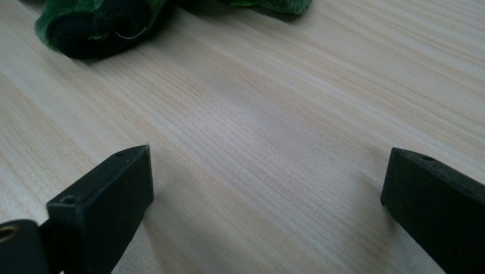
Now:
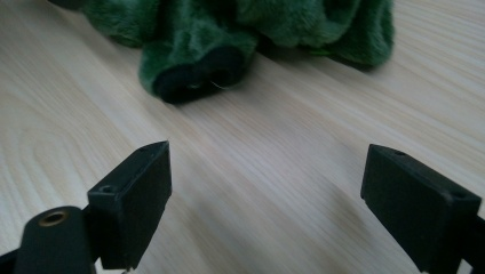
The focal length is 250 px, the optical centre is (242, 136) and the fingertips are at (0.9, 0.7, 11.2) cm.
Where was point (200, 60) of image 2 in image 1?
[99, 7]
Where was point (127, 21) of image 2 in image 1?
out of view
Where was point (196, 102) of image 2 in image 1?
[109, 59]
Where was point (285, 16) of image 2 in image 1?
out of view
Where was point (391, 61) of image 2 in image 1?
[314, 11]
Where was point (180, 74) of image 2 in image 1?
[75, 23]
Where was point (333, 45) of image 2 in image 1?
out of view
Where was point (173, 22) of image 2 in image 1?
out of view
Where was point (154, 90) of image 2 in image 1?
[51, 42]
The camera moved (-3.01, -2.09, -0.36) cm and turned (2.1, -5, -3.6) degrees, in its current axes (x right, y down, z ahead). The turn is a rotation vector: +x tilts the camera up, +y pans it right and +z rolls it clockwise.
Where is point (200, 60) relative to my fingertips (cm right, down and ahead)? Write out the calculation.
Match in image 1: (99, 7)
Lens distortion: small
Corrected for the turn = (99, 7) rotated by (-2.1, 5, 3.6) degrees = (136, 16)
Shift in x = 136 - 200 = -64 px
Pixels from centre = 136 - 242 = -106 px
Depth = (focal length * move right - pixels from centre * move ahead) / shift = (250 * (-3.01) - (-106) * (-0.36)) / (-64) = (-752.5 - 38.16) / (-64) = -790.66 / (-64) = 12.4 cm
Right of the camera = (x - centre x) * depth / focal length = (200 - 242) * 12.4 / 250 = -2.1 cm
Down from the camera = (y - centre y) * depth / focal length = (60 - 136) * 12.4 / 250 = -3.8 cm
From the fingertips = (right, down, depth) - fingertips = (-2.1, -3.8, 12.4) - (0.9, 0.7, 11.2) = (-3.0, -4.5, 1.2) cm
Is that point where the fingertips would close? no
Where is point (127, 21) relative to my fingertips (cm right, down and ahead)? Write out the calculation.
Match in image 1: out of view, so can't triangulate
Depth: about 14.3 cm
Right of the camera = (x - centre x) * depth / focal length = (127 - 242) * 14.3 / 250 = -6.6 cm
Down from the camera = (y - centre y) * depth / focal length = (21 - 136) * 14.3 / 250 = -6.6 cm
From the fingertips = (right, down, depth) - fingertips = (-6.6, -6.6, 14.3) - (0.9, 0.7, 11.2) = (-7.5, -7.3, 3.1) cm
Is that point where the fingertips would close? no
